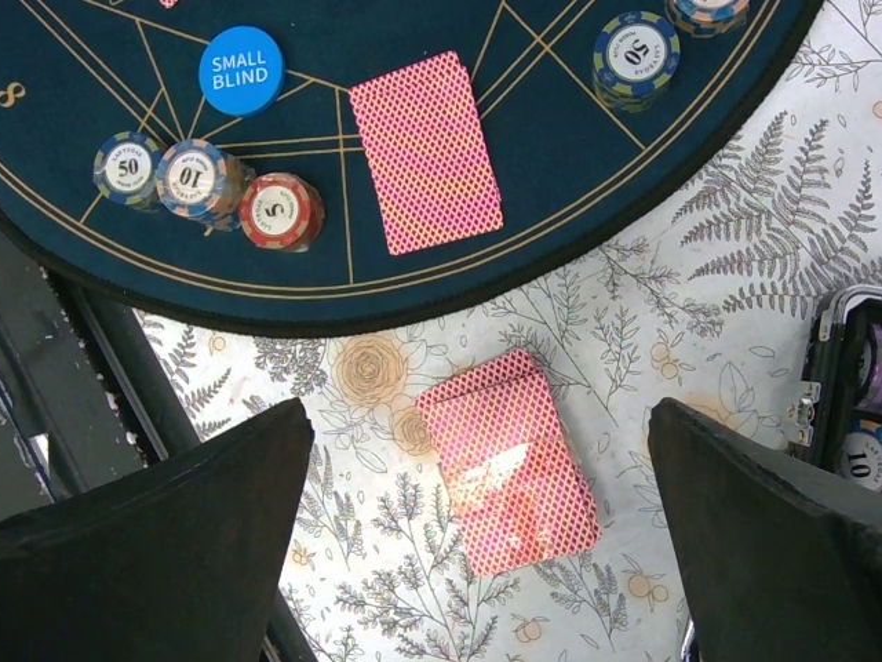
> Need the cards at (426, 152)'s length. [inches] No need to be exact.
It comes to about 4 in.
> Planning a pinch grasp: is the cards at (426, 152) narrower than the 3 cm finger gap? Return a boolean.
false
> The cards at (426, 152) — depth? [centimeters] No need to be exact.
32 cm from the camera.
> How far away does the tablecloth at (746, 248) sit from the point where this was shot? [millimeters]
The camera is 298 mm from the tablecloth at (746, 248).
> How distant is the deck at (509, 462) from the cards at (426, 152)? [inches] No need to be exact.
I get 7 in.
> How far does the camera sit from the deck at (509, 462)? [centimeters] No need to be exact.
It's 29 cm away.
